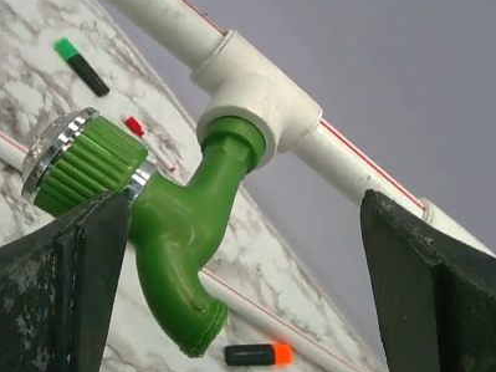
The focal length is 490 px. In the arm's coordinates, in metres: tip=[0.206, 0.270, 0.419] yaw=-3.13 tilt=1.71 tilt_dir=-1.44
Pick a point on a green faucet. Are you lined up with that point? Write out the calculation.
Green faucet: at (81, 159)
Spot straight below the gripper: (187, 251)
Gap right in the image ≈ -0.044 m
Gap up in the image ≈ 0.014 m
Image right, in the arm's axes = (cos(yaw), sin(yaw)) = (cos(-3.13), sin(-3.13)) = (-1.000, -0.012)
Image up, in the arm's axes = (-sin(yaw), cos(yaw)) = (0.012, -1.000)
Move = gap right × image right + gap up × image up = -0.044 × (-1.000, -0.012) + 0.014 × (0.012, -1.000) = (0.044, -0.013) m
New position = tip + move = (0.206, 0.270) + (0.044, -0.013) = (0.250, 0.257) m
Distance to move = √(0.044² + (-0.013)²) = 0.046 m
Lined up (within 0.02 m)? 0.046 ≥ 0.02, so no
